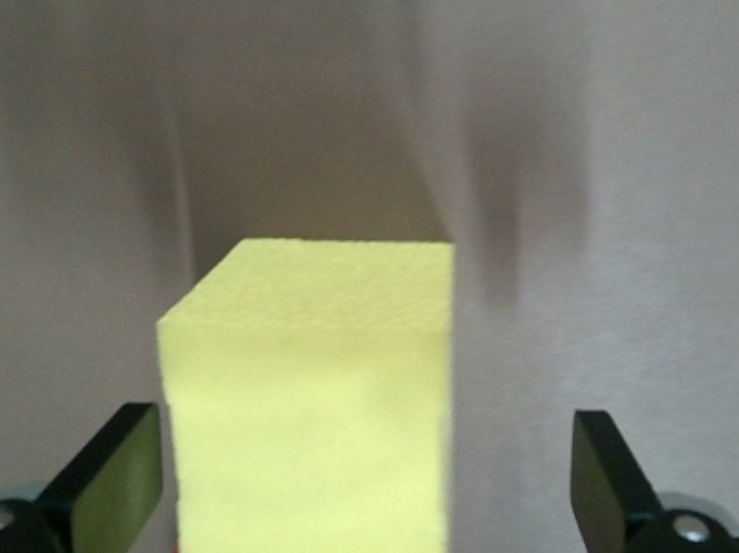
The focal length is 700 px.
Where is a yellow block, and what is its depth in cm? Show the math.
Pixel: (311, 434)
Opposite edges: (171, 422), (451, 425)
Apparent size = √((451 - 171)² + (425 - 422)²) = 280 px
Actual size ≈ 5.6 cm
Depth = focal length × actual size / apparent size = 700 × 5.6 / 280 = 14.0 cm
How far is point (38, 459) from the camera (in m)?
0.214
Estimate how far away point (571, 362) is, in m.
0.197
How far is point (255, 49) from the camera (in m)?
0.186
